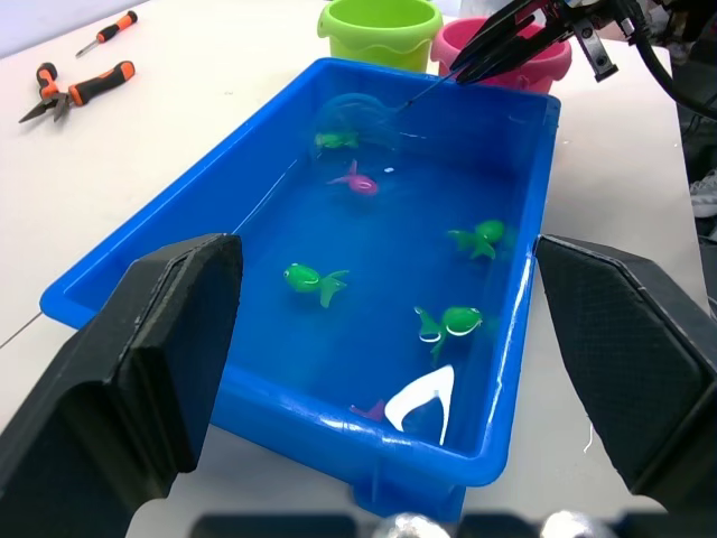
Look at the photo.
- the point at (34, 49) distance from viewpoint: 0.564 m
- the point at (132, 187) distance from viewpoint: 0.352 m
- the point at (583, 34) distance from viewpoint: 0.256 m
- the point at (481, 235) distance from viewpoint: 0.287 m
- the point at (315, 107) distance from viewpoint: 0.343 m
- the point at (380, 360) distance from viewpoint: 0.225 m
